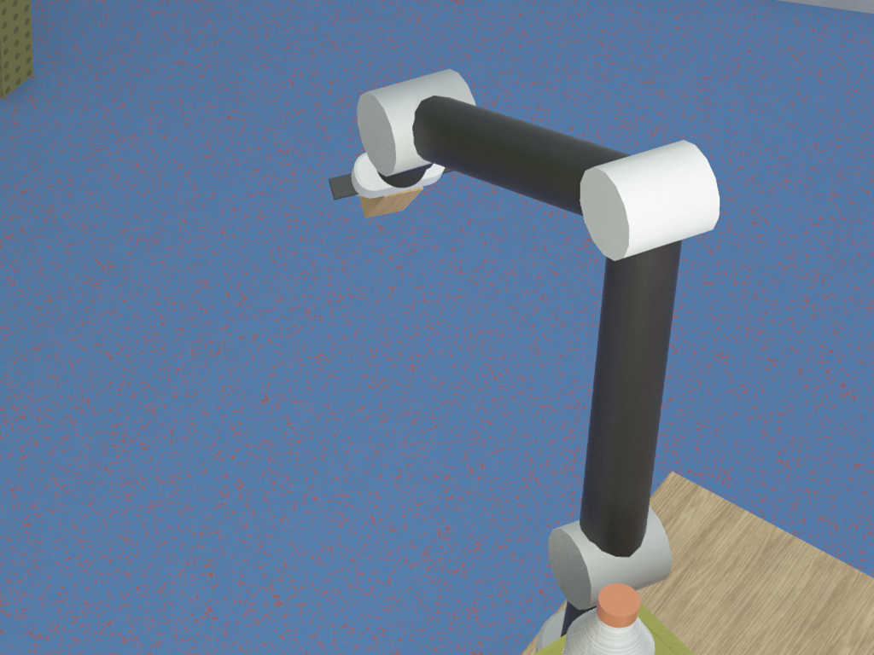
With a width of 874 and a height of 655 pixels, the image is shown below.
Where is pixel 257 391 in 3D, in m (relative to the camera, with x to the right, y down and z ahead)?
(-0.262, 0.094, 3.886)

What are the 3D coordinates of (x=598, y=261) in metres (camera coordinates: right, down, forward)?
(0.251, -0.103, 4.136)

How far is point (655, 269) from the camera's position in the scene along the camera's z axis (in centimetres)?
206.3

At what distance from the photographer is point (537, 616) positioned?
3.64 m

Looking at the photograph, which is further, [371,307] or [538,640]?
[371,307]

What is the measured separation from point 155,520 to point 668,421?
770 mm

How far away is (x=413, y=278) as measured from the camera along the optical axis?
407.7cm

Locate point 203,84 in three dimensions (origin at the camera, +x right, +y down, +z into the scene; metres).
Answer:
(-0.381, -0.398, 4.353)

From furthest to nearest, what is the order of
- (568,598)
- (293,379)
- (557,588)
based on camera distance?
(293,379), (557,588), (568,598)

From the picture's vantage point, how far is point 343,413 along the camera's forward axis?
12.699 ft

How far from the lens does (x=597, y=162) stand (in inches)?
81.53

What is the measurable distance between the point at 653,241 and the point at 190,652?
5.485ft

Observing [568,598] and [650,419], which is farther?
[568,598]

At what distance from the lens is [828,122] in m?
4.41

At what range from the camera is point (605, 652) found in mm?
1895

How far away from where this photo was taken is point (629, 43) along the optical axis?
451.3 cm

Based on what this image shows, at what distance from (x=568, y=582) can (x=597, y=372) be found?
0.762 ft

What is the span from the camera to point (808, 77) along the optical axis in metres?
4.49

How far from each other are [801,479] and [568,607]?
155.2cm

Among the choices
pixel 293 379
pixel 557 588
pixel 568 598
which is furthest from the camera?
pixel 293 379

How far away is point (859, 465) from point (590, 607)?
5.469ft

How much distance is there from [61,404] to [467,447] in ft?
1.93
